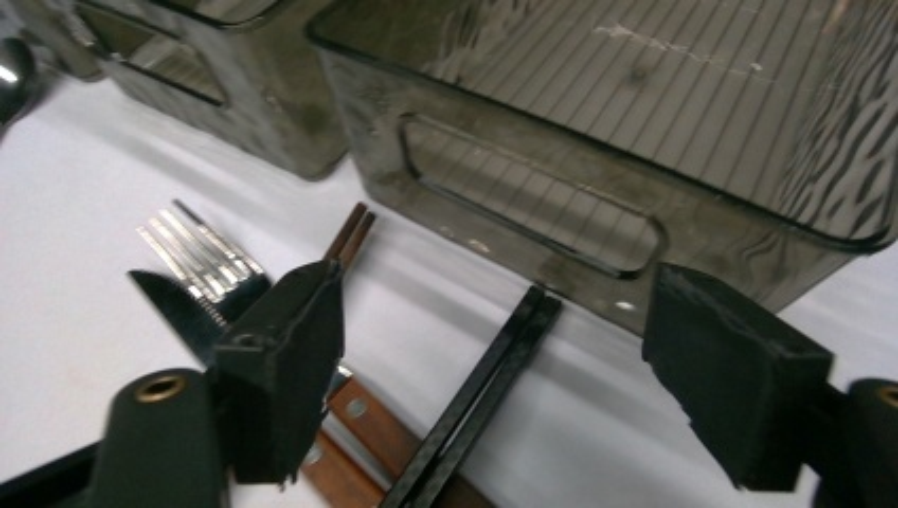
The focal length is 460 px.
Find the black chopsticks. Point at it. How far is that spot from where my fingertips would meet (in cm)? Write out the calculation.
Where the fingertips would meet: at (484, 281), depth ≈ 11.2 cm
Black chopsticks: at (481, 394), depth ≈ 15.0 cm
Forward = object depth - fingertip depth = 15.0 - 11.2 = 3.8 cm
Right of the fingertips ≈ 0.2 cm
Down from the fingertips ≈ 3.9 cm
Straight-line distance = √(forward² + right² + down²) = √(3.8² + 0.2² + 3.9²) = 5.4 cm
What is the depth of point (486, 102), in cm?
11.6
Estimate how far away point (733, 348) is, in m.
0.071
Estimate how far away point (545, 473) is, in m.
0.141
